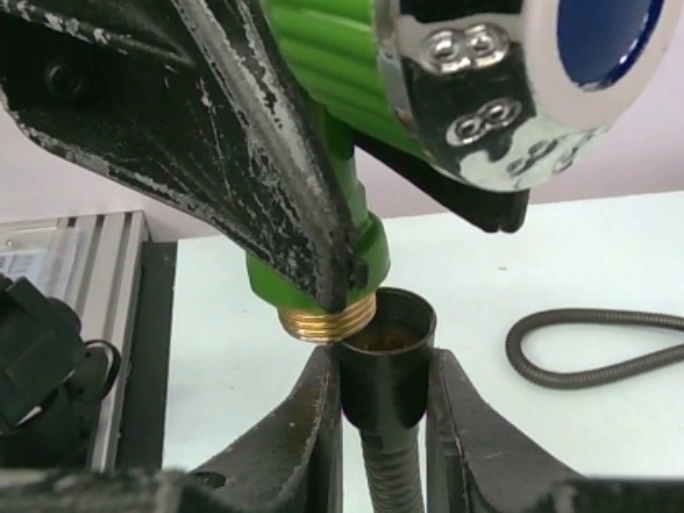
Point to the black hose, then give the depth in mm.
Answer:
(683, 343), 539 mm

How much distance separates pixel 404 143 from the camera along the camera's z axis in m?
0.062

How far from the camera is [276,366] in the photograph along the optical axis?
551 millimetres

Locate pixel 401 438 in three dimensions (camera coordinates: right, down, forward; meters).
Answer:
(0.013, 0.040, 0.138)

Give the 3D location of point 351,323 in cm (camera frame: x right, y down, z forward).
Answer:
(0.2, 1.3, 12.7)

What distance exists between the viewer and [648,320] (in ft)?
1.848

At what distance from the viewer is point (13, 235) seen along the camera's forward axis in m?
0.704

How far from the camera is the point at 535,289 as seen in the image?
0.617 metres

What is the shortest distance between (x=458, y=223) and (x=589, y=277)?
0.503 ft

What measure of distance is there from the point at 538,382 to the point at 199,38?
0.492m

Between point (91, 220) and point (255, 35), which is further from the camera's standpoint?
point (91, 220)

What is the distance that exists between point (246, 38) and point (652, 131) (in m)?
0.787

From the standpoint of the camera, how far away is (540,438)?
48.3cm

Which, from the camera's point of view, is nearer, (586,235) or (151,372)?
(151,372)

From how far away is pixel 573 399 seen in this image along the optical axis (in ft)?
1.679

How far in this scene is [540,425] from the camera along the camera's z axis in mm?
493

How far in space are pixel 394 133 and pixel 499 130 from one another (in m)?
0.010
